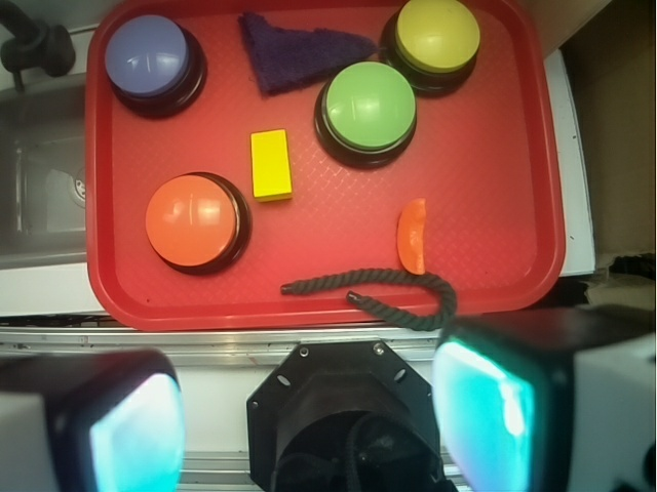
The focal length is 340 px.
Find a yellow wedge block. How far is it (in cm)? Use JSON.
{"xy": [270, 164], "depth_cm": 27.4}
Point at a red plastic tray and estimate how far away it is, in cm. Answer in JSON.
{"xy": [307, 301], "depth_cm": 27.8}
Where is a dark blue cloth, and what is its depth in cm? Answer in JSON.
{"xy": [293, 51], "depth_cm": 27.7}
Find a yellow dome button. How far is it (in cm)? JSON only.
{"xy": [437, 39], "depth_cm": 25.7}
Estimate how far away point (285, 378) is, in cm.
25.2
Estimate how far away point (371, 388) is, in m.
0.23
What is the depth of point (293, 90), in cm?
28.9
